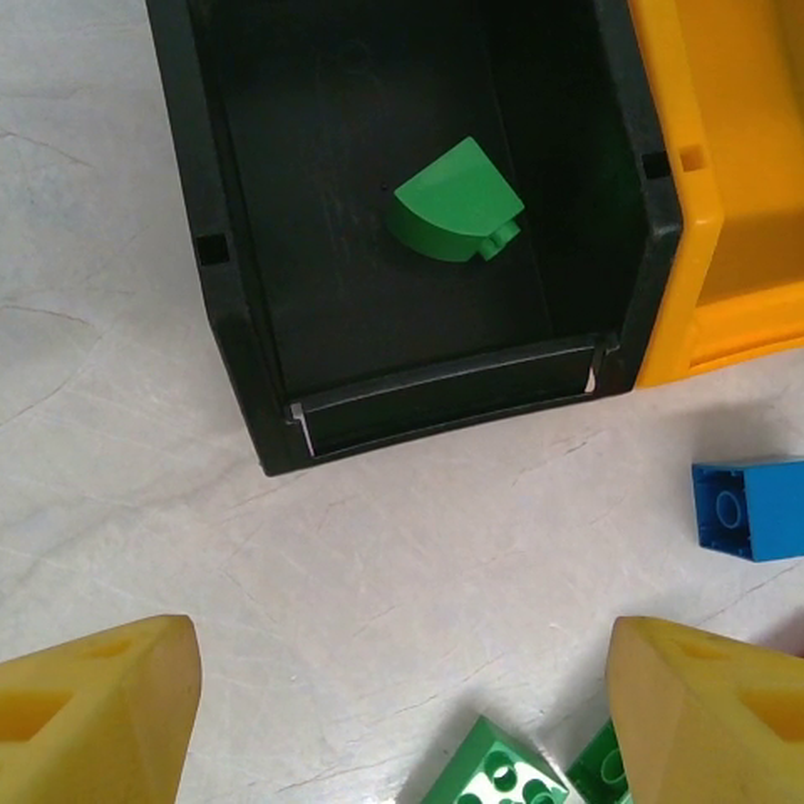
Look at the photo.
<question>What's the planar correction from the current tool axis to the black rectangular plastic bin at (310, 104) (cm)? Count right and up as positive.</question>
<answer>[-3.2, 6.6]</answer>
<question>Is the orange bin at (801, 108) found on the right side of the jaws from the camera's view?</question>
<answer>yes</answer>
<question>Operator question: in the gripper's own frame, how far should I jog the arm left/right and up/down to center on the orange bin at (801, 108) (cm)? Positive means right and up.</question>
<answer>[15.8, 6.5]</answer>
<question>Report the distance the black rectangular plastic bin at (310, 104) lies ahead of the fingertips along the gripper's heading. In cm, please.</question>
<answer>18.8</answer>
